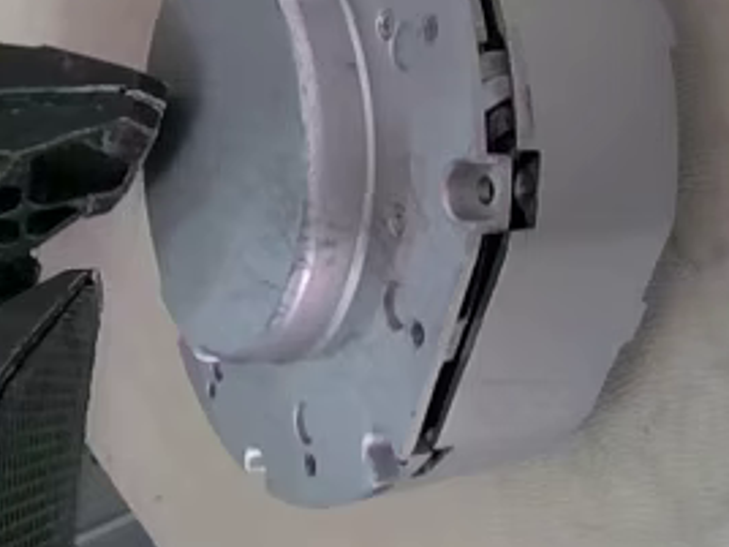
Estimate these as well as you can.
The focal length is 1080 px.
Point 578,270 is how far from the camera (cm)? 10.7 cm
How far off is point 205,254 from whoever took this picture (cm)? 13.4 cm
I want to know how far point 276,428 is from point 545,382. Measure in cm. 3.5 cm
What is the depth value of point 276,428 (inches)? 5.2 in
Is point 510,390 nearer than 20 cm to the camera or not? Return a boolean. true
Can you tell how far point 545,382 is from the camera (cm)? 11.4 cm
